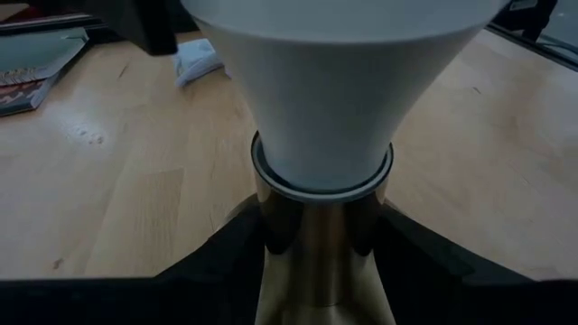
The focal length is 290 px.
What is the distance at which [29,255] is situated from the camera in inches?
6.07

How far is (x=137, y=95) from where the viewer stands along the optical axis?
0.28 metres

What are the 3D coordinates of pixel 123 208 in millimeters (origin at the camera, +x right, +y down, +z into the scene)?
(-101, 27, 174)

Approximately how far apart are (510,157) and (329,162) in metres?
0.17

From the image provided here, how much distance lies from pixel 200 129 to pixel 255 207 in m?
0.15

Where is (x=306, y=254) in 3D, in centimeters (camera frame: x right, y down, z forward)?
(0.5, 2.7, 8.9)

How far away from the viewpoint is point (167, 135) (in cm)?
22.5

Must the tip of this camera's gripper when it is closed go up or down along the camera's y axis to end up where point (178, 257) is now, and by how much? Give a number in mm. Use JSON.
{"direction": "down", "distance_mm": 28}

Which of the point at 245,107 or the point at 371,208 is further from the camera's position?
the point at 245,107

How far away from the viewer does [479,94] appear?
9.15 inches

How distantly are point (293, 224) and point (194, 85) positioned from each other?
0.24 meters

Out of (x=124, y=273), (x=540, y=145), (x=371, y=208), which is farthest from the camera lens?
(x=540, y=145)

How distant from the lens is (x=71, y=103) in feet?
0.90

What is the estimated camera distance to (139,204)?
0.576ft

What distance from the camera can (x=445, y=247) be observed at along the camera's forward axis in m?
0.07

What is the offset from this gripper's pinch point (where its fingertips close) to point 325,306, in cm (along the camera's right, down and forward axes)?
(0.3, 3.5, 0.1)

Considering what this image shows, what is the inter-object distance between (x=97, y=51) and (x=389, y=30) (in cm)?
44.1

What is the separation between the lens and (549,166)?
17.1 cm

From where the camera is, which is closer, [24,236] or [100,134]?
[24,236]

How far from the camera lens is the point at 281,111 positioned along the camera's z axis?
0.192 ft

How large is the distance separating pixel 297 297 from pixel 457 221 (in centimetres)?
9.6

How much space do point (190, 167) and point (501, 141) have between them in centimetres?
20.8

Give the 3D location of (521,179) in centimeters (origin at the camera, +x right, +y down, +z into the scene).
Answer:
(13.3, 0.8, 16.7)

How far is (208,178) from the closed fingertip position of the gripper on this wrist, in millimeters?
102

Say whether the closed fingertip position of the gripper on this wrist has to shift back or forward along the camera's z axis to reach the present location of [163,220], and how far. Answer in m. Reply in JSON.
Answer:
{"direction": "forward", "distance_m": 0.056}

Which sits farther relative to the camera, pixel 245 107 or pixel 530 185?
pixel 245 107

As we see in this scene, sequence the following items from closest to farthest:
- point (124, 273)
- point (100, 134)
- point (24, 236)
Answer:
point (124, 273) → point (24, 236) → point (100, 134)
